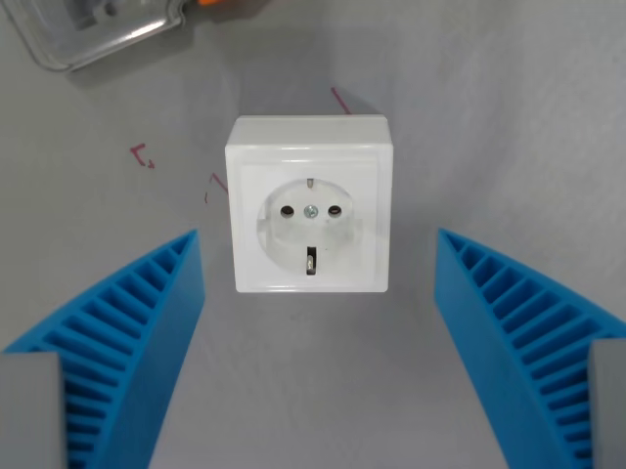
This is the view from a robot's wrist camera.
Q: Not the length, the width: how wide is the white socket at pixel (309, 178)? Tell me briefly.
A: My estimate is 0.06m.
